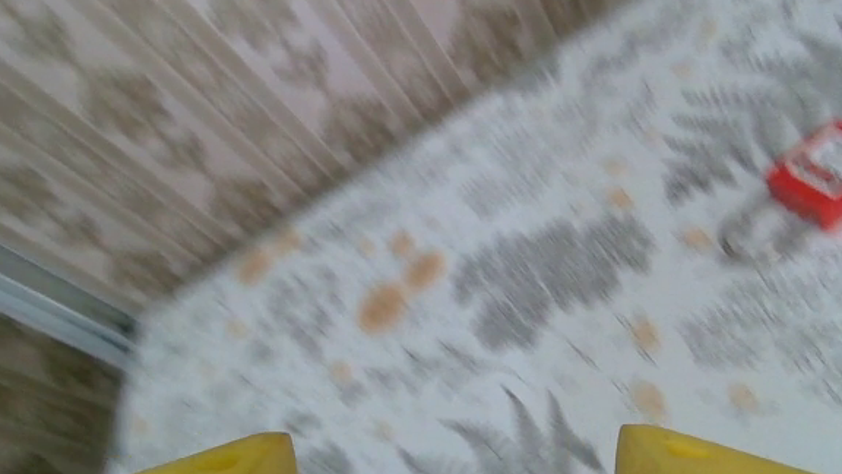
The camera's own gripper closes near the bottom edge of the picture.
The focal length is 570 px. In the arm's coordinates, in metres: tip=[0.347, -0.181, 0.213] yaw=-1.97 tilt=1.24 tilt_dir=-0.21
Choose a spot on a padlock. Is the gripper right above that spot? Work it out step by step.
Padlock: pixel (839, 167)
Spot straight below the gripper: below the image
Error right in the image ≈ 0.127 m
Error up in the image ≈ 0.174 m
Image right, in the arm's axes = (cos(yaw), sin(yaw)) = (cos(-1.97), sin(-1.97)) = (-0.389, -0.921)
Image up, in the arm's axes = (-sin(yaw), cos(yaw)) = (0.921, -0.389)
Move = error right × image right + error up × image up = 0.127 × (-0.389, -0.921) + 0.174 × (0.921, -0.389) = (0.111, -0.185) m
Target = tip + move = (0.347, -0.181) + (0.111, -0.185) = (0.458, -0.366) m
Distance to move = √(0.111² + (-0.185)²) = 0.216 m
Lined up (within 0.02 m)? 0.216 ≥ 0.02, so no
